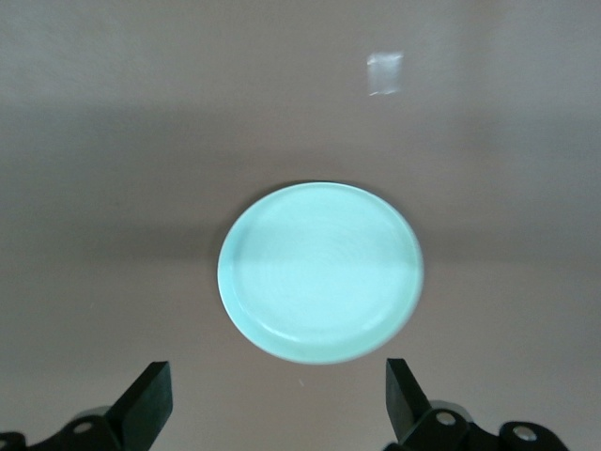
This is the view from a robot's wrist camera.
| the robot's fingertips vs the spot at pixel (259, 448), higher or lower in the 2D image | Higher |
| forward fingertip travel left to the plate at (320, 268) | 0.184 metres |
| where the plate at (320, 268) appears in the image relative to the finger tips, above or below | Above |
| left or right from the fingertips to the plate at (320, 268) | Right |
